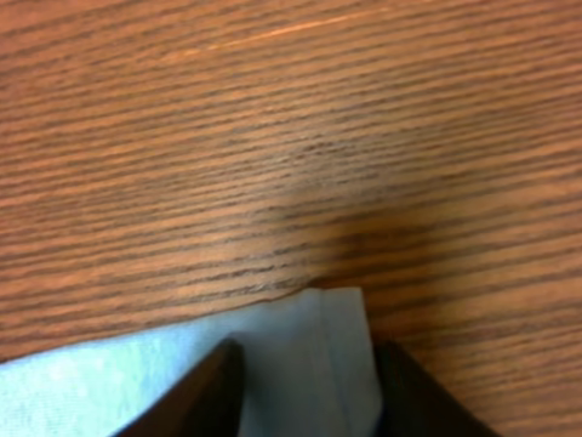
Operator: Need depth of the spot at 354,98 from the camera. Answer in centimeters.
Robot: about 10.4 cm
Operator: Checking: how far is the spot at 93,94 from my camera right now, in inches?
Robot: about 4.4 in
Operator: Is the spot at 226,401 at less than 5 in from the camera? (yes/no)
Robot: yes
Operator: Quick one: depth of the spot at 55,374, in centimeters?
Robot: about 10.4 cm
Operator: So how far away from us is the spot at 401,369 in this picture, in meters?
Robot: about 0.074 m
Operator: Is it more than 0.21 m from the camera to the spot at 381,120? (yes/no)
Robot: no
